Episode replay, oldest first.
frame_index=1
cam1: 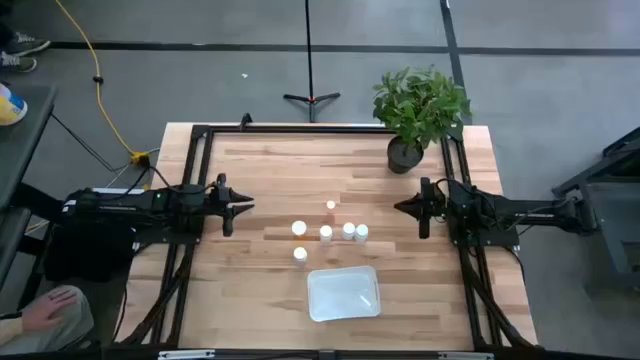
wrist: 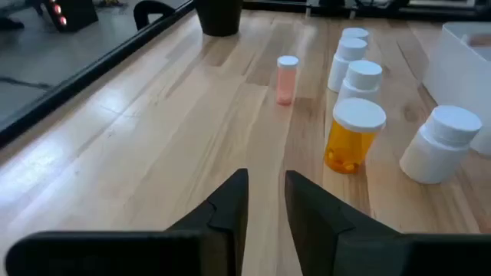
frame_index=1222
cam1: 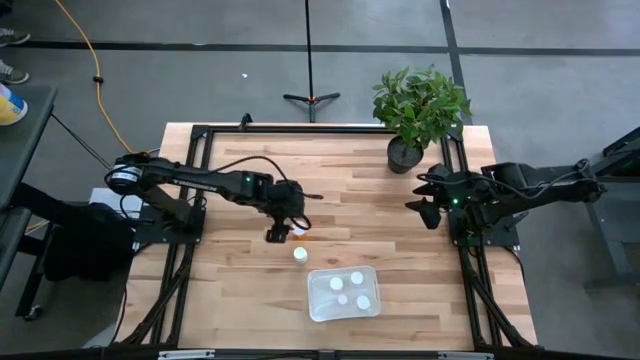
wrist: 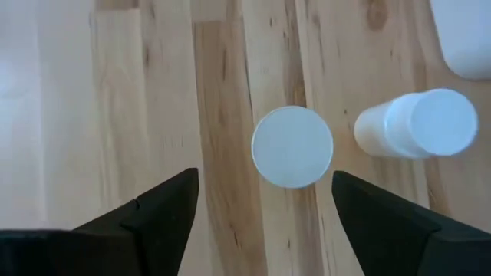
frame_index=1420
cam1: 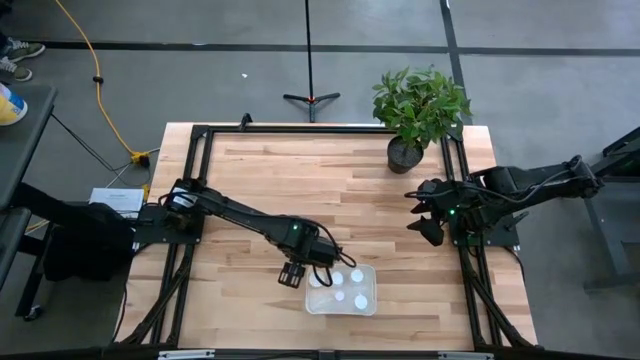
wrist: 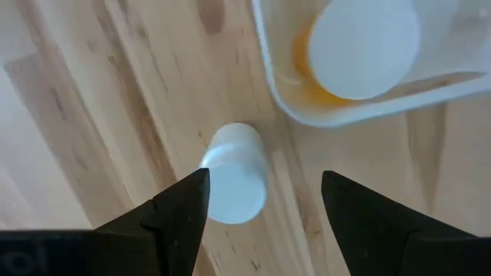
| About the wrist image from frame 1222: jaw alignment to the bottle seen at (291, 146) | Right by 0.5 in / up by 0.3 in |
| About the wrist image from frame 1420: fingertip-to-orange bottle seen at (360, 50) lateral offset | Right by 1.5 in |
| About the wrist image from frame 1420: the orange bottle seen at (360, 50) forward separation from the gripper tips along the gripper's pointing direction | 0.6 in |
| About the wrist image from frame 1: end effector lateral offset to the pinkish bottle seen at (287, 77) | Right by 1.6 in |
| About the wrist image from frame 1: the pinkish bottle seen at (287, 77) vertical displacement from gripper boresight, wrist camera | Up by 0.9 in |
